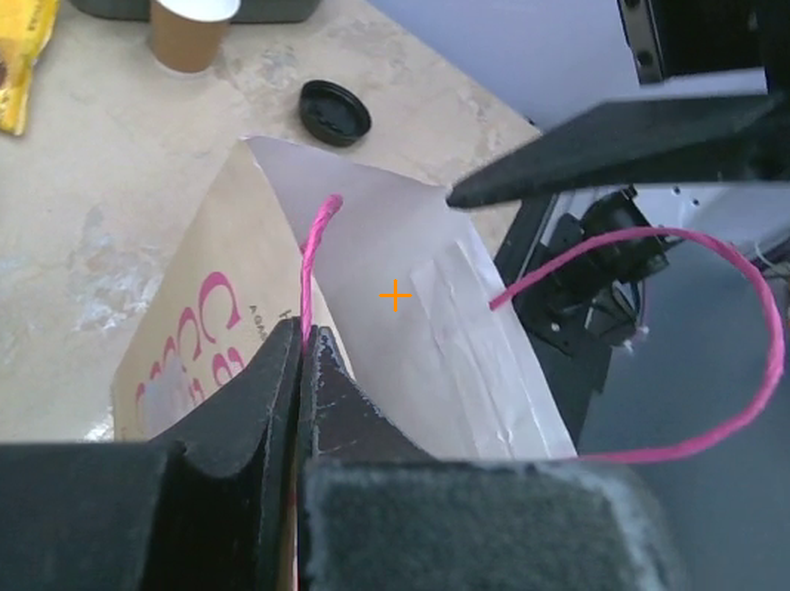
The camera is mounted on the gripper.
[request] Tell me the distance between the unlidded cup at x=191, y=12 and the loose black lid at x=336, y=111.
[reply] Around 0.202 metres, point to point.
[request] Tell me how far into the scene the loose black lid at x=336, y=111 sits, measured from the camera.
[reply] It's 0.681 metres away.
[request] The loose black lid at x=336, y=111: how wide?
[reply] 0.091 metres
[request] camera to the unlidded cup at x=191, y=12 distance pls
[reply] It's roughly 0.552 metres from the lens.
